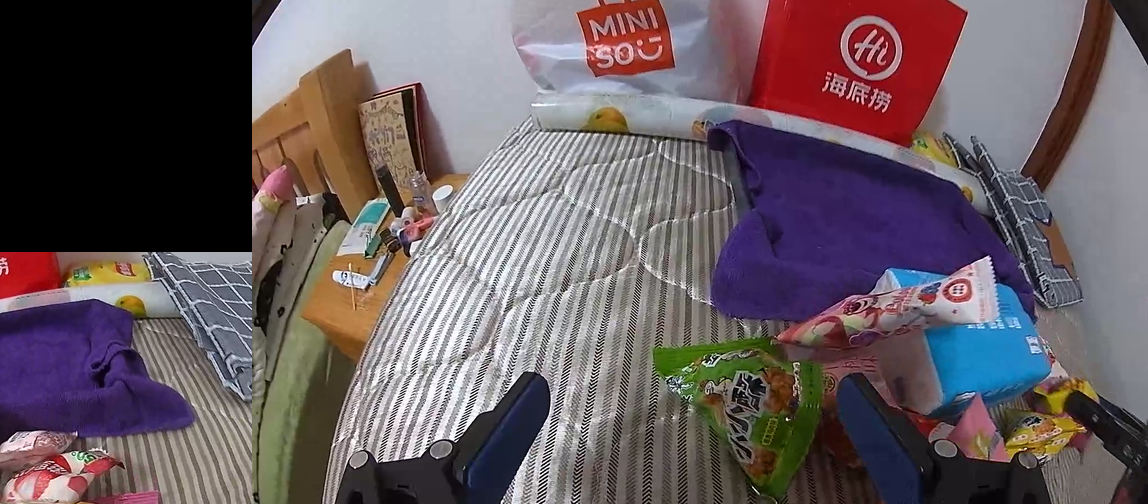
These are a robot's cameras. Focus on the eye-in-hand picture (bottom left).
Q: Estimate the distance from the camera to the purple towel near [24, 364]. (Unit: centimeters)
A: Approximately 30.4cm
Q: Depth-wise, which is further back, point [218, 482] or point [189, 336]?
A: Point [189, 336]
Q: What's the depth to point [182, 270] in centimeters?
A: Approximately 36.3cm
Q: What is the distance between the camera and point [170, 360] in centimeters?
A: Approximately 31.9cm
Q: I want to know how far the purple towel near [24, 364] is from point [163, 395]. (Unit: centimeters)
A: Approximately 15.9cm
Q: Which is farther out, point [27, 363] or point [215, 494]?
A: Point [27, 363]
